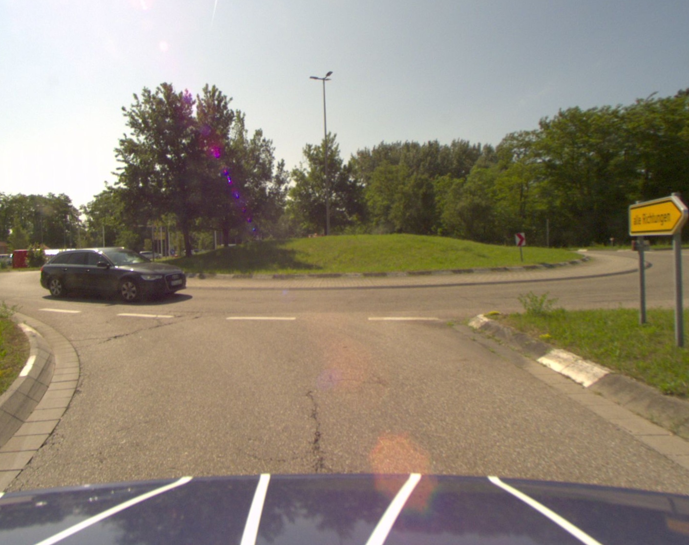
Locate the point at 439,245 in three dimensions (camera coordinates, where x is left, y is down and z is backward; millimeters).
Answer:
(-4450, -1364, -23361)

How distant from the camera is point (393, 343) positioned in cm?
766

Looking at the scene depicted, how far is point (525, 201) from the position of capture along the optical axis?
50.1 m

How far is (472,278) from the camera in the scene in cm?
1625

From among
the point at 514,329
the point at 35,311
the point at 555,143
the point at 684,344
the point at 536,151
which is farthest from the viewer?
the point at 555,143

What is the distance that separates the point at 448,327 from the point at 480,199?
3743cm

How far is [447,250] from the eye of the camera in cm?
2233

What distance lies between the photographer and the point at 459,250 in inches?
898

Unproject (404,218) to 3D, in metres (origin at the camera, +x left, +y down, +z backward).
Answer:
(-6.03, -6.01, -50.73)

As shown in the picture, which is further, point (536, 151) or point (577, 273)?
point (536, 151)

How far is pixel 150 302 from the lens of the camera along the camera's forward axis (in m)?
11.9

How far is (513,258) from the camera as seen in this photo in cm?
2238

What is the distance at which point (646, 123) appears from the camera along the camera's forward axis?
44831mm

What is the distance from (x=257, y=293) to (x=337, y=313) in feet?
12.8

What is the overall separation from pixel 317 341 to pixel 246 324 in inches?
74.9

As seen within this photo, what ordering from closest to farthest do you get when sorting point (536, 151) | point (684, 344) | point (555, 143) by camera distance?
point (684, 344), point (536, 151), point (555, 143)

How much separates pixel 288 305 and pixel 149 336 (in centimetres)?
450

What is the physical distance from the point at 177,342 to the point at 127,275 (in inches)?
200

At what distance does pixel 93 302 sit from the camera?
1193 centimetres

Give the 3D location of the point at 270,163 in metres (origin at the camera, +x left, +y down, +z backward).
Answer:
(6.08, -8.61, -34.26)

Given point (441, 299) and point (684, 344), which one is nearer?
point (684, 344)

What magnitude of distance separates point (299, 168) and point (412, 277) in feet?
77.0

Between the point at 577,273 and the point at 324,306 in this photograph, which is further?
the point at 577,273
